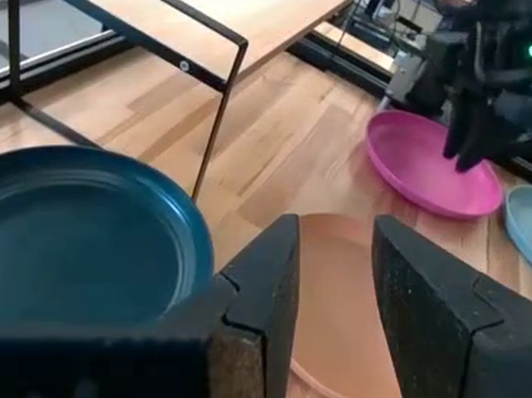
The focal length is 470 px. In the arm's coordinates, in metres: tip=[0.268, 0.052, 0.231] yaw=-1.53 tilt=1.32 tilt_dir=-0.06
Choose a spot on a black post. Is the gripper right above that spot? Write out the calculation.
Black post: at (13, 6)
Going straight down, the gripper lands: below the image
Gap right in the image: about -0.216 m
Gap up in the image: about 0.306 m
Image right, in the arm's axes = (cos(yaw), sin(yaw)) = (cos(-1.53), sin(-1.53)) = (0.041, -0.999)
Image up, in the arm's axes = (-sin(yaw), cos(yaw)) = (0.999, 0.041)
Move = gap right * image right + gap up * image up = -0.216 * (0.041, -0.999) + 0.306 * (0.999, 0.041) = (0.297, 0.228) m
Goal = tip + move = (0.268, 0.052) + (0.297, 0.228) = (0.565, 0.280) m
Distance to move = sqrt(0.297^2 + 0.228^2) = 0.374 m
Lined up (within 0.02 m)? 0.374 >= 0.02, so no
